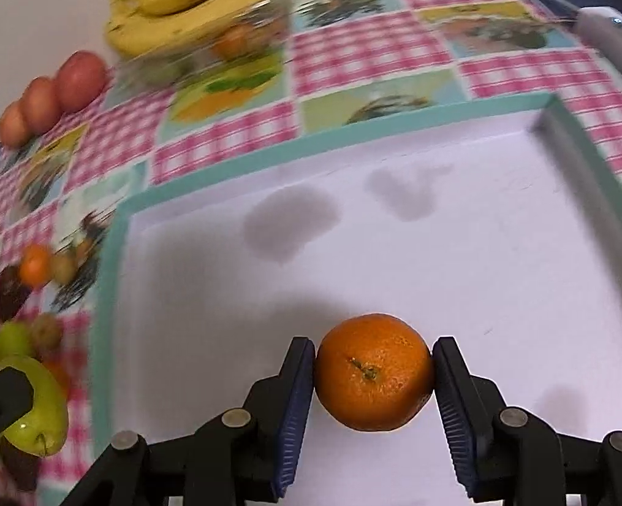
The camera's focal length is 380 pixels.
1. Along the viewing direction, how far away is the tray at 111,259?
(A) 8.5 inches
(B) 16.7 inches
A
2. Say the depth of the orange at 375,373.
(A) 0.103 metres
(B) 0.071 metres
A
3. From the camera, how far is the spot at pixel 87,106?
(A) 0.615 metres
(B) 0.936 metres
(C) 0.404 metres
C
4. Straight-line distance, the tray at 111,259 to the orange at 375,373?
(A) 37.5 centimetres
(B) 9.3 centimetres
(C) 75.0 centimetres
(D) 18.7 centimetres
D
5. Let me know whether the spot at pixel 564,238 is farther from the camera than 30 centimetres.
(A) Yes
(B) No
B
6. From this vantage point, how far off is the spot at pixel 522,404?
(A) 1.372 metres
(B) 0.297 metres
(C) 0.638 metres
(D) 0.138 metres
D
